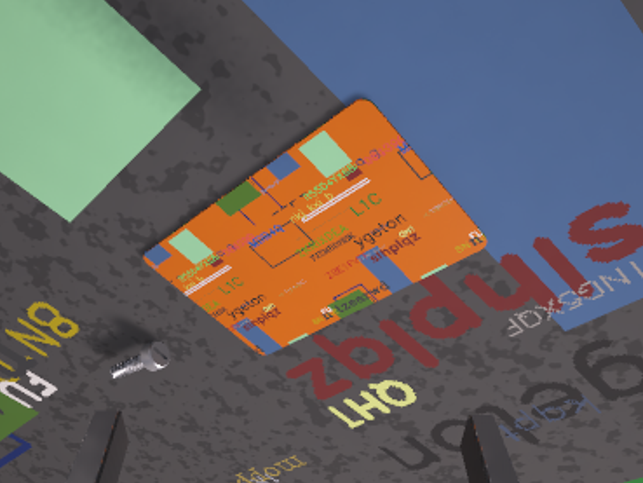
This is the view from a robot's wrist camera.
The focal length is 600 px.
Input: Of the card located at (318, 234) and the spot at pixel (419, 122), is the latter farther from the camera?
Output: No
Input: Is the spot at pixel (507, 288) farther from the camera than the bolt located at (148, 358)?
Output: No
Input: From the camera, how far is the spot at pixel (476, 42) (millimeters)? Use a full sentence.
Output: The camera sees the spot at pixel (476, 42) at a depth of 126 mm.
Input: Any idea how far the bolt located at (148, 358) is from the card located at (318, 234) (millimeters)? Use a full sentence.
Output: The distance of the bolt located at (148, 358) from the card located at (318, 234) is about 76 mm.
